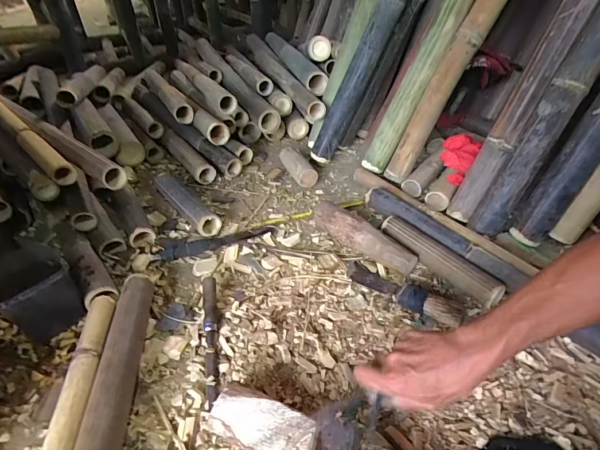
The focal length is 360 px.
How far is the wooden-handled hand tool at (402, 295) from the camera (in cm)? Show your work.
Edge pixels: (347, 271), (464, 318)
True size across the line of sight ≈ 24.0 cm
Size in pixels = √((464 - 347)² + (318 - 271)²) = 126 px
Depth = focal length · true size / size in pixels = 360 · 24.0 / 126 = 68.6 cm
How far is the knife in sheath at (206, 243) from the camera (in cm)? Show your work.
Edge pixels: (154, 254), (275, 229)
True size across the line of sight ≈ 27.8 cm
Size in pixels = √((275 - 154)² + (254 - 229)²) = 124 px
Depth = focal length · true size / size in pixels = 360 · 27.8 / 124 = 80.7 cm
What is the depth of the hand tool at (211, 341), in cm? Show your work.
Edge pixels: (210, 275), (213, 402)
True size across the line of sight ≈ 21.6 cm
Size in pixels = √((213 - 210)² + (402 - 275)²) = 127 px
Depth = focal length · true size / size in pixels = 360 · 21.6 / 127 = 61.2 cm
